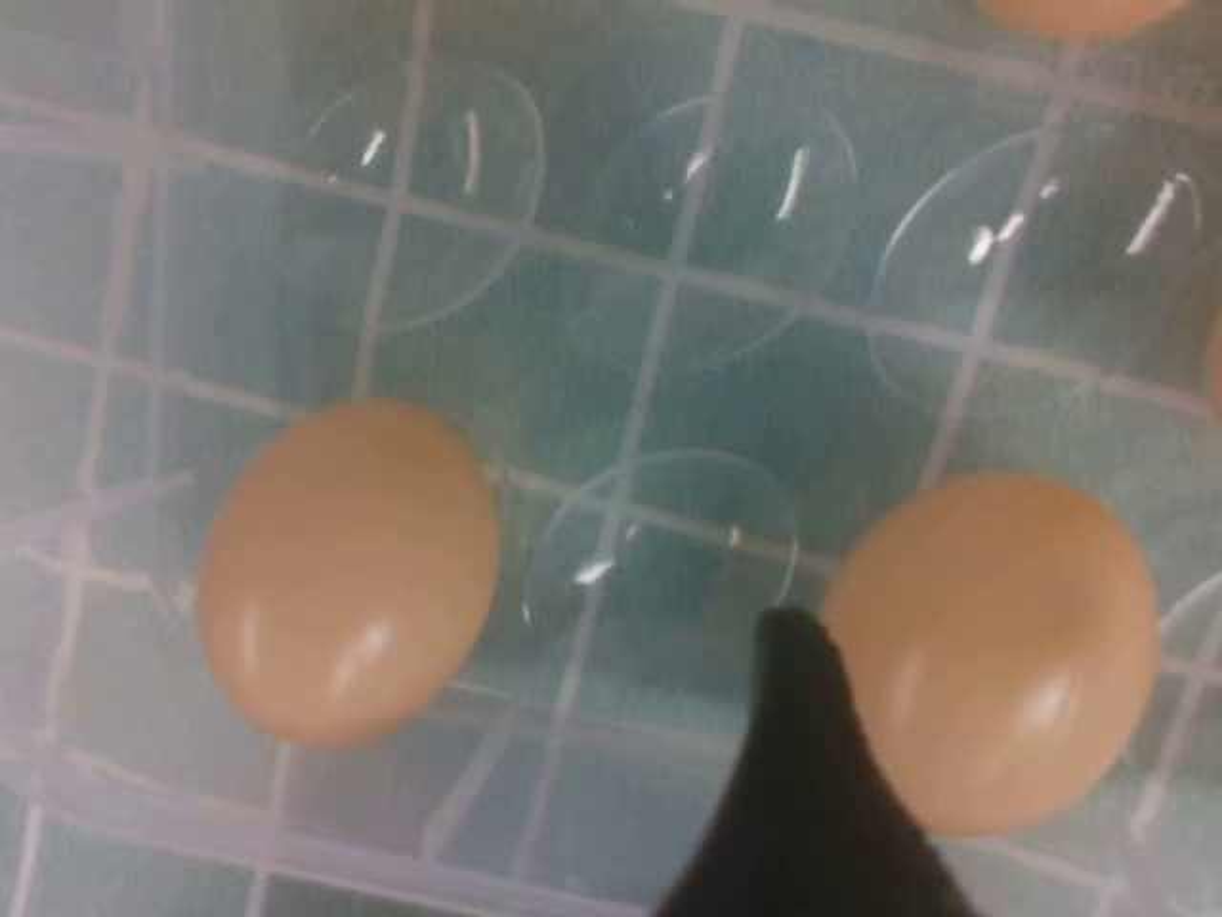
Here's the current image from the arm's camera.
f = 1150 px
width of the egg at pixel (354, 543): 2.0 inches
